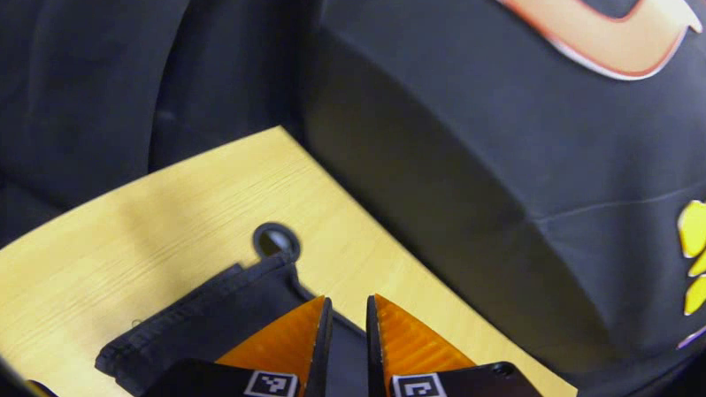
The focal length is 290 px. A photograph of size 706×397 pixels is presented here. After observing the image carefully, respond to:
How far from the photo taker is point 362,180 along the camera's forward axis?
38.9 cm

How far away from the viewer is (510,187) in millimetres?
276

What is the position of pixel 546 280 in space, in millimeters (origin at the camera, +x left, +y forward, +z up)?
(-266, 311, -134)

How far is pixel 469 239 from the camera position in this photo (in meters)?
0.345

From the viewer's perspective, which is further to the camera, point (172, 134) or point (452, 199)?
point (172, 134)

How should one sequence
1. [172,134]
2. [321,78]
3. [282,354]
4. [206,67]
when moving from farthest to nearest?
[172,134], [206,67], [321,78], [282,354]

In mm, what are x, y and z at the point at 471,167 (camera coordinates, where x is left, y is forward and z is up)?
(-129, 288, 37)

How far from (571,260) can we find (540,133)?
198 millimetres

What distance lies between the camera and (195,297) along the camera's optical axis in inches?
7.73

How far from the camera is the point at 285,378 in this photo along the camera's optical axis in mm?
64

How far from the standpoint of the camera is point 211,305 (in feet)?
0.661

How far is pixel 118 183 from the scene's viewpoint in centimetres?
47.6

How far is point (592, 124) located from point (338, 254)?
12.83 inches

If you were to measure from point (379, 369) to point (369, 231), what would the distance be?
303mm

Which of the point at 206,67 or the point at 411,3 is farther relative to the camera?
the point at 206,67

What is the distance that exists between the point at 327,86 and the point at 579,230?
36.7cm

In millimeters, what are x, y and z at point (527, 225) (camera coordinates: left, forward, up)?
(-206, 289, -39)

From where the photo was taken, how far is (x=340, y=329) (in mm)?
257

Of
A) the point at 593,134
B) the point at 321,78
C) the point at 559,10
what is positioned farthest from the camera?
the point at 321,78

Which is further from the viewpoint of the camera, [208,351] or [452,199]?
[452,199]

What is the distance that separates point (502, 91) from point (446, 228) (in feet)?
0.680

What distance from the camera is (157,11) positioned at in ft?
0.837

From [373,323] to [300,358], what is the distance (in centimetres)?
4.0
